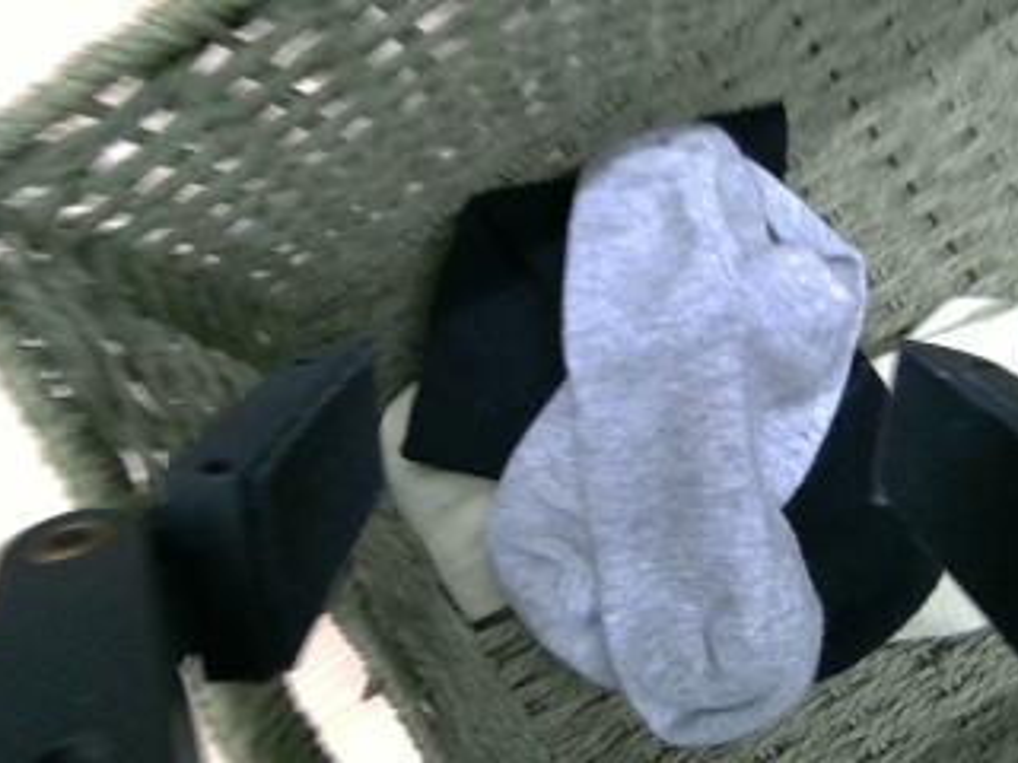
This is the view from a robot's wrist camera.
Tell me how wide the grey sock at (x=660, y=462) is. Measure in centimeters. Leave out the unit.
7.1

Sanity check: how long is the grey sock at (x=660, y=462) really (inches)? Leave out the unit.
5.5

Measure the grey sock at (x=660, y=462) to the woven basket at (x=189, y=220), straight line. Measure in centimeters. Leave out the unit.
11.5

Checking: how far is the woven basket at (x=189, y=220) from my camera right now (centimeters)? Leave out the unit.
14.8

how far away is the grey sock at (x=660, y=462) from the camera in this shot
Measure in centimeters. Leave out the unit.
15.5

